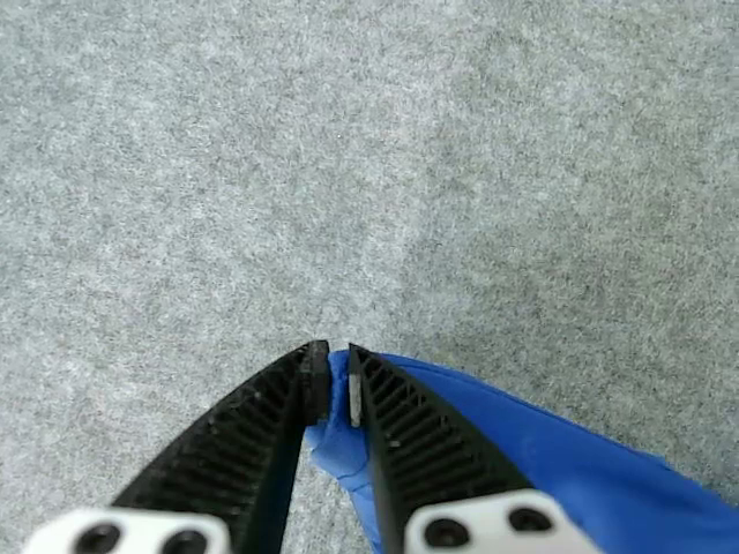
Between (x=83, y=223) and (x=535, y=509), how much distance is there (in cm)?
24.4

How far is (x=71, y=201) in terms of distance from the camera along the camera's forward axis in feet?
0.834

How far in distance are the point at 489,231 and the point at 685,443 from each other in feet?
0.412

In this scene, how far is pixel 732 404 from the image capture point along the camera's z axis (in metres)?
0.228

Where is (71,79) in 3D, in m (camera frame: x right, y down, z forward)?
(-0.137, -0.093, 0.255)

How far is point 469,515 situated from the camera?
2.92 inches

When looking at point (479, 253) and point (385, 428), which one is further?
point (479, 253)

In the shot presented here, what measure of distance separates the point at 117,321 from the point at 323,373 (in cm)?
16.7

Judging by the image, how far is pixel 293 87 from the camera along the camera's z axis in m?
0.245

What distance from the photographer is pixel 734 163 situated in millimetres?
229

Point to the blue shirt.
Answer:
(555, 462)

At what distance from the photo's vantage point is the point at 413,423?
103 millimetres

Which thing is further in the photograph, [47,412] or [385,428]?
[47,412]

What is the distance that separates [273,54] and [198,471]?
0.209m

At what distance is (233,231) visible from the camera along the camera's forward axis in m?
0.248

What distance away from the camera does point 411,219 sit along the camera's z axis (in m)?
0.240

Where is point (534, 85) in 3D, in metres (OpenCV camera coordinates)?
(0.080, -0.083, 0.236)
